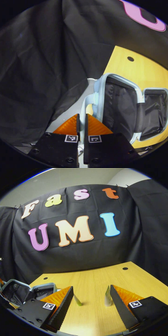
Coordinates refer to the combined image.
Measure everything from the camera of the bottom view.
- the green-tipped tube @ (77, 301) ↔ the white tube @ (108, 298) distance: 15.9 cm
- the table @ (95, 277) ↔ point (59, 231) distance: 66.6 cm
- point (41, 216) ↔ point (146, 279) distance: 136.2 cm
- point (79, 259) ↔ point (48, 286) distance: 46.9 cm
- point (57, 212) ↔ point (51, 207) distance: 13.7 cm
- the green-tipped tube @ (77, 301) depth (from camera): 31.3 cm
